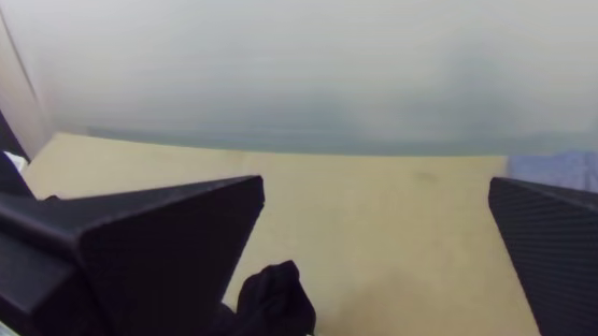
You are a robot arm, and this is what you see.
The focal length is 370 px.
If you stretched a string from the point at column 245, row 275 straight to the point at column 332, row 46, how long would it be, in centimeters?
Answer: Best guess: 36.7 centimeters.
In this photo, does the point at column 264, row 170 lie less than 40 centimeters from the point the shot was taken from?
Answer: no
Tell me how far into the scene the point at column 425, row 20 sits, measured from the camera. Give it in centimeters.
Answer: That's 48.3 centimeters.
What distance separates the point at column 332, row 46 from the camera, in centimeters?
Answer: Its depth is about 56.2 centimeters.
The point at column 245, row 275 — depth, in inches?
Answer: Estimated at 17.3 inches.
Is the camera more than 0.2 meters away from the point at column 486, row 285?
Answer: yes
